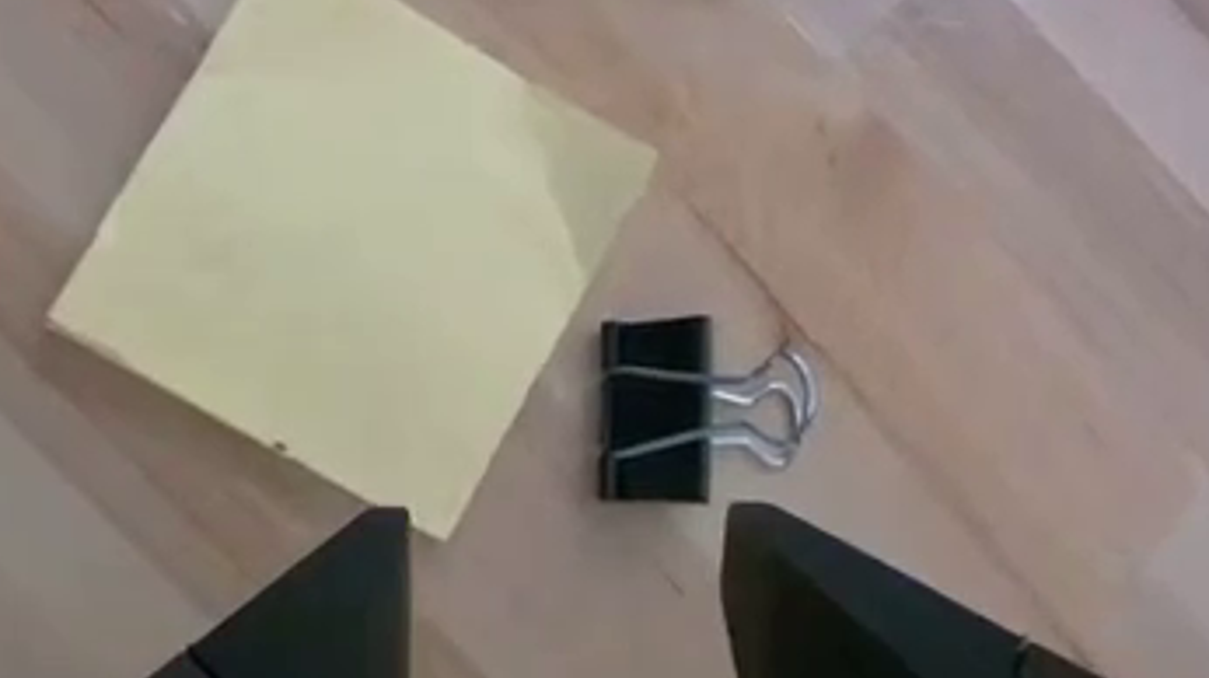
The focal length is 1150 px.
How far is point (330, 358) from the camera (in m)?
0.19
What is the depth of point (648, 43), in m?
0.22
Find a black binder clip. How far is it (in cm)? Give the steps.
Position in the image: (665, 389)
Edges: (709, 319), (709, 498)
Apparent span = 498 − 319 = 179 px
Actual span ≈ 3.1 cm
Distance from the camera = focal length × actual span ÷ apparent span = 1150 × 3.1 ÷ 179 = 19.9 cm
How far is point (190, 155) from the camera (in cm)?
18.9
